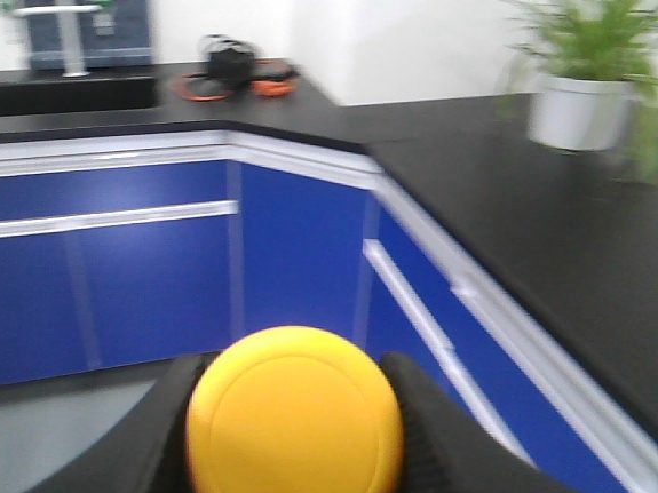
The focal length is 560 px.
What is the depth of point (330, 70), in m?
1.485
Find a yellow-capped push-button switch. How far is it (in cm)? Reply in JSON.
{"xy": [295, 435], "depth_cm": 9.2}
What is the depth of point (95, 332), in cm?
155.1
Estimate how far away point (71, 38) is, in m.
1.734
